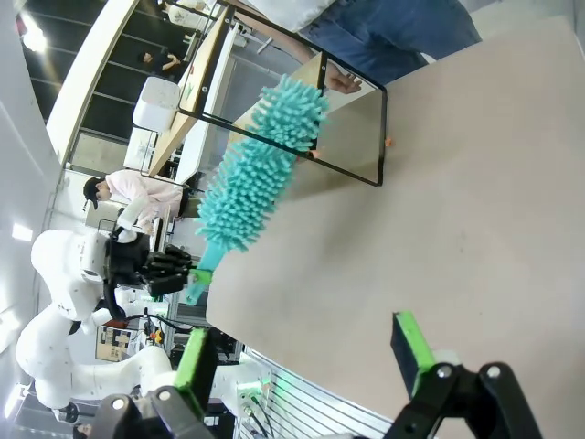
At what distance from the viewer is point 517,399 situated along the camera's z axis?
7.1 centimetres

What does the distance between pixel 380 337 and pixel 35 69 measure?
6.49m

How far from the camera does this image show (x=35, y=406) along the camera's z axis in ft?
10.07

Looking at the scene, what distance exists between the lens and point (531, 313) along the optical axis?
0.983 feet

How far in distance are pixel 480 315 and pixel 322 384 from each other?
34.1 centimetres

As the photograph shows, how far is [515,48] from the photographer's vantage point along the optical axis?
35.7 cm

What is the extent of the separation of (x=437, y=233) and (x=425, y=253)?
3.5 cm

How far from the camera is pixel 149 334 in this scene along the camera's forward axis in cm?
249.8

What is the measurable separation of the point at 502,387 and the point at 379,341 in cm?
44.2

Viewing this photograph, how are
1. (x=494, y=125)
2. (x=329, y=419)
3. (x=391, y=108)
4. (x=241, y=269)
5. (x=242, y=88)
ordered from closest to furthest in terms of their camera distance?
(x=494, y=125)
(x=391, y=108)
(x=329, y=419)
(x=241, y=269)
(x=242, y=88)

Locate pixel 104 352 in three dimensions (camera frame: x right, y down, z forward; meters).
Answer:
(-1.883, 1.266, 2.742)

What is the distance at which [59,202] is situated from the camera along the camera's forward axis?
186.93 inches

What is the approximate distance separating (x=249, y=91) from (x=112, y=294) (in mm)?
2268

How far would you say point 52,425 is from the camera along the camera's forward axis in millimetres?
2908

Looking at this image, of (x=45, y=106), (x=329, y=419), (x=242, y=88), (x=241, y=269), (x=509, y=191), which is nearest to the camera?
(x=509, y=191)

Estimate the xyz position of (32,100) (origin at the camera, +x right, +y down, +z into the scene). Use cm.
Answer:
(-291.2, -140.9, 263.7)

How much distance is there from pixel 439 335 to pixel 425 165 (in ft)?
0.85

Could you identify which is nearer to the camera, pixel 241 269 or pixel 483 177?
pixel 483 177

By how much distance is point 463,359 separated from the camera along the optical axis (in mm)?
360

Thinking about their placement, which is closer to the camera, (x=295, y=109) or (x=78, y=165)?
(x=295, y=109)

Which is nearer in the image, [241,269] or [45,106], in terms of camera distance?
[241,269]

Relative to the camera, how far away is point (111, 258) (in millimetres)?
490

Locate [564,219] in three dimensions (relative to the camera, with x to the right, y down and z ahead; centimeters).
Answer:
(31.3, -0.8, 28.5)
